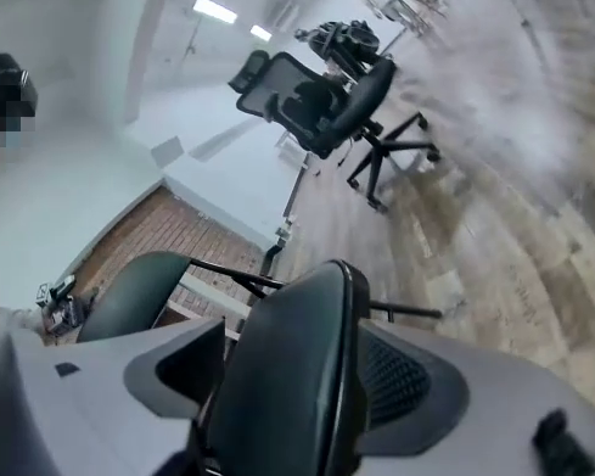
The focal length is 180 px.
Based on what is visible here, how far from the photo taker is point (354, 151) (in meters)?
1.756

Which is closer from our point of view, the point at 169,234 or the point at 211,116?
the point at 169,234

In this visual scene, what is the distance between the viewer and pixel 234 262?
175.8 centimetres

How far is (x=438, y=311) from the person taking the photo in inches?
17.83

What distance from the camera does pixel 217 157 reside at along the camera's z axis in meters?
2.346

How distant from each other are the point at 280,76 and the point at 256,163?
1.958m

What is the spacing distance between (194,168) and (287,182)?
65.05 inches

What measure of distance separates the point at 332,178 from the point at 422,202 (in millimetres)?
1289

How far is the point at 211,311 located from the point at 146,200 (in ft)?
4.035

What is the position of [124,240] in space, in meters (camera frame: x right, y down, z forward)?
(-1.437, 0.032, 1.181)

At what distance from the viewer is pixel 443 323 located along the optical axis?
1.391ft

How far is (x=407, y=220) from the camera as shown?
2.457 feet

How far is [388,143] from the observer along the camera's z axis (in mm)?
908

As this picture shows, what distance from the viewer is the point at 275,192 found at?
2715mm

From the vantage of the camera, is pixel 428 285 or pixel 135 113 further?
pixel 135 113

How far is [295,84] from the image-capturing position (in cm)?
95.8

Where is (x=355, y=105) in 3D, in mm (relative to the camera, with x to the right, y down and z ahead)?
(245, -538, 639)

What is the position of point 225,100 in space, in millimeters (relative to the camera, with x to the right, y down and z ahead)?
(-1448, -2836, 3081)

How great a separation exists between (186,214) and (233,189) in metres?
0.575

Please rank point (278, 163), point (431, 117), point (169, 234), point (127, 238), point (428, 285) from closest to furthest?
point (428, 285)
point (431, 117)
point (127, 238)
point (169, 234)
point (278, 163)

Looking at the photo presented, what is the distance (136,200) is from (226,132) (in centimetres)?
189.5

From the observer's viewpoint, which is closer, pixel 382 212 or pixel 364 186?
pixel 382 212

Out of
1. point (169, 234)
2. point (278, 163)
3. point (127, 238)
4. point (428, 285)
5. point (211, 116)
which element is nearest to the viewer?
point (428, 285)
